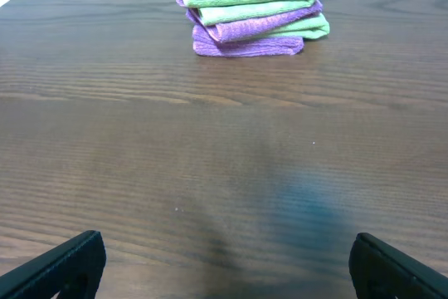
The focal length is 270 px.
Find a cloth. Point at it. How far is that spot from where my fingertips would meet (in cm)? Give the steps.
Where the fingertips would meet: pixel (221, 246), depth: about 9.5 cm
Cloth: pixel (273, 46), depth: about 36.0 cm
Ahead = object depth - fingertip depth = 36.0 - 9.5 = 26.5 cm
Right of the fingertips: about 6.7 cm
Down from the fingertips: about -17.3 cm
Distance = sqrt(ahead^2 + right^2 + down^2) = sqrt(26.5^2 + 6.7^2 + (-17.3)^2) = 32.3 cm
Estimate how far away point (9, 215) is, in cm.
24.2
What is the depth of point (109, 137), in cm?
29.4
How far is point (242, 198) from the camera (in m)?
0.235
